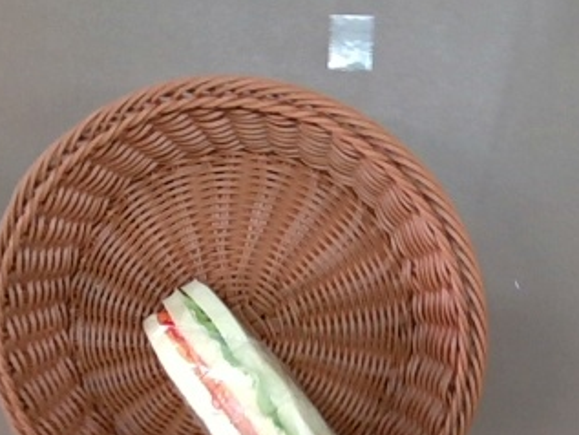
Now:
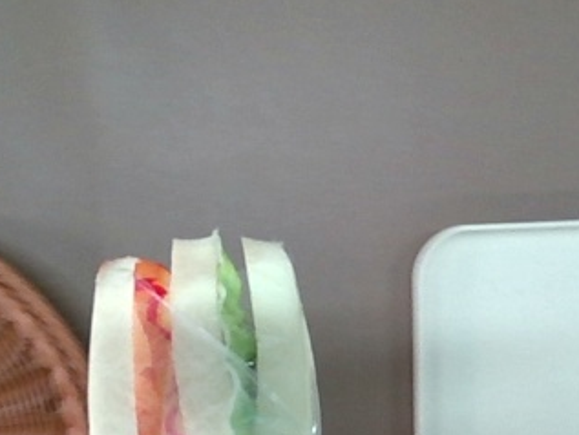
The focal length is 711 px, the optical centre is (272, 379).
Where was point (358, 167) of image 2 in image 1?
out of view
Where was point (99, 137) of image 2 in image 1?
[529, 59]
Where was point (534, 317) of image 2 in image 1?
out of view
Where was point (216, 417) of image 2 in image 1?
out of view
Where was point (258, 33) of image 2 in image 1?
out of view
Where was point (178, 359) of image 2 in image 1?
out of view
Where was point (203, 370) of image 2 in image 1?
out of view
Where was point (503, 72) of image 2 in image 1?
out of view
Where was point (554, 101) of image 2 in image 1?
out of view
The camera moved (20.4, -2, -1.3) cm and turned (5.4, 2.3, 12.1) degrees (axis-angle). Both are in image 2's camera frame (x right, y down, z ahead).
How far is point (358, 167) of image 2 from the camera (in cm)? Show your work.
Same point in image 1: out of view, so can't triangulate
Depth ≈ 45.2 cm
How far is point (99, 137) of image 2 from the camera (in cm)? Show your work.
Same point in image 1: (529, 59)
Lens distortion: small
Corrected for the turn = (529, 59) rotated by (-5.4, -2.3, -12.1) degrees = (426, 98)
Shift in x = 426 - 99 = 327 px
Pixels from centre = 426 - 272 = 154 px
Depth = (focal length × move right - pixels from centre × move ahead) / shift = (711 × 20.4 - 154 × (-1.3)) / 327 = (14504.4 - (-200.2)) / 327 = 14704.6 / 327 = 45.0 cm
